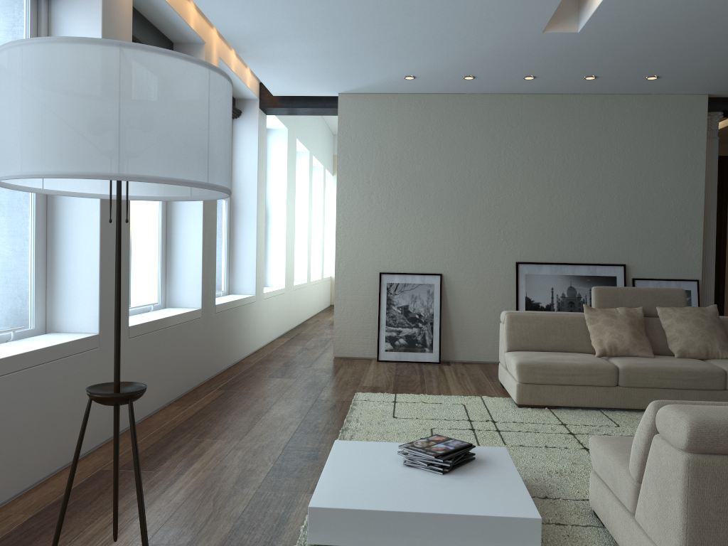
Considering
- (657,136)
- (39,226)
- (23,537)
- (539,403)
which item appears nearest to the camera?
(23,537)

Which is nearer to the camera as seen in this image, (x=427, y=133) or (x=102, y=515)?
(x=102, y=515)

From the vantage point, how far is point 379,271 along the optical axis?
23.4 ft

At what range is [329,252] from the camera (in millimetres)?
14674

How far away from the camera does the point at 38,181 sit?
2.13 meters

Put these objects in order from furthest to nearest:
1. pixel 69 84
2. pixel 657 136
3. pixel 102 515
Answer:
1. pixel 657 136
2. pixel 102 515
3. pixel 69 84

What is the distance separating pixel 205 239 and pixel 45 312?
79.5 inches

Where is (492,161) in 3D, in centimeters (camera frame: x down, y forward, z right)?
(-124, 700, 142)

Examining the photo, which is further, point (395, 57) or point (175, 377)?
point (395, 57)

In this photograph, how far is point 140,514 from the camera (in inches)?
75.8

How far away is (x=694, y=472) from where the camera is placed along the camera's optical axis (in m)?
1.90

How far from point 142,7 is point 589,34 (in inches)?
138

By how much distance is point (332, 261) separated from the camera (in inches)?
578

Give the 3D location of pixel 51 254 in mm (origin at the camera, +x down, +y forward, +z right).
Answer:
(-107, 3737, -1852)

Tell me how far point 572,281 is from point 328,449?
13.5 ft

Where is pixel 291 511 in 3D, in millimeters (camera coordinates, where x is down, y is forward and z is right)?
(1086, 2870, -332)

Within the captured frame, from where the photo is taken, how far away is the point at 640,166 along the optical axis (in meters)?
6.89

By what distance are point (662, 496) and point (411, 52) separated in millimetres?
4514

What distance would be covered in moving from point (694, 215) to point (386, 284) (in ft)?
11.3

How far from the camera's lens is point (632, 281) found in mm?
6911

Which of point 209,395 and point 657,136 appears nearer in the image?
point 209,395

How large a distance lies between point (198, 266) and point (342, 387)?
1.66 metres

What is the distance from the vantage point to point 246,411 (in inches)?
183
